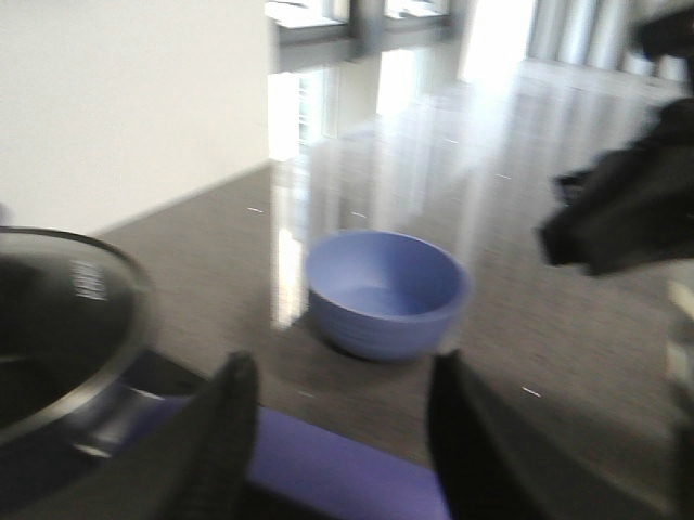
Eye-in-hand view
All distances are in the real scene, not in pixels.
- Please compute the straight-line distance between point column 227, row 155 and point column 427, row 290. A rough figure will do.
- ~40 centimetres
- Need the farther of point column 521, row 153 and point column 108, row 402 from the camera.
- point column 521, row 153
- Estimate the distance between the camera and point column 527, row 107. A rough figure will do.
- ~138 centimetres
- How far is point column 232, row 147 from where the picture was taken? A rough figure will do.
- ~78 centimetres
